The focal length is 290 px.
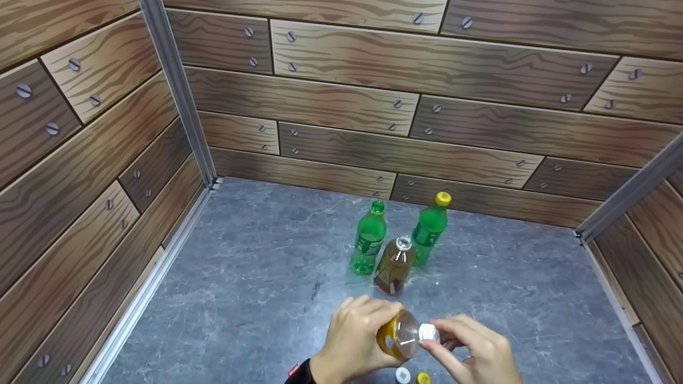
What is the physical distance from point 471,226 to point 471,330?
544 millimetres

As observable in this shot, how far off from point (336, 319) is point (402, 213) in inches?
19.40

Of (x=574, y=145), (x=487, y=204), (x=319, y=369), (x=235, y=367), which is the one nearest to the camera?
(x=319, y=369)

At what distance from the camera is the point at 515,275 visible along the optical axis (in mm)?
761

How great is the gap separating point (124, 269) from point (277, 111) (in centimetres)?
52.7

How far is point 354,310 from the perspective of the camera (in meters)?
0.43

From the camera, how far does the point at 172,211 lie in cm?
83.0

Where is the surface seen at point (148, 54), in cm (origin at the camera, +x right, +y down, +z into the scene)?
(-40.7, -29.3, 64.7)

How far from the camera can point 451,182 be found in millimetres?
836

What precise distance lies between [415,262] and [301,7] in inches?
25.77

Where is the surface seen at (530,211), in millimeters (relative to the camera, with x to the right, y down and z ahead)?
(611, 77, 885)

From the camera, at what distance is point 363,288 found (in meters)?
0.71

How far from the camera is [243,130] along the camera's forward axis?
0.83 metres

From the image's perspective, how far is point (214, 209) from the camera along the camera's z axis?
2.825 feet

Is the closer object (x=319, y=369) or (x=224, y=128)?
(x=319, y=369)

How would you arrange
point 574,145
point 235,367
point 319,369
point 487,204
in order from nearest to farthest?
point 319,369, point 235,367, point 574,145, point 487,204

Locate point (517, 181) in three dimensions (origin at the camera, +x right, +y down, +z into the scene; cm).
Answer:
(52.2, -1.2, 80.9)

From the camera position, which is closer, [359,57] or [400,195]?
[359,57]

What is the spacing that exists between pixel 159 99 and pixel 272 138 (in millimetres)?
290

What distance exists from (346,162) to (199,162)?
0.46 metres

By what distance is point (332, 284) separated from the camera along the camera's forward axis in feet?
2.34

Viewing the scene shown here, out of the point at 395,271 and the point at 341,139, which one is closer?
the point at 395,271

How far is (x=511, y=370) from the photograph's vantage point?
14.08 inches
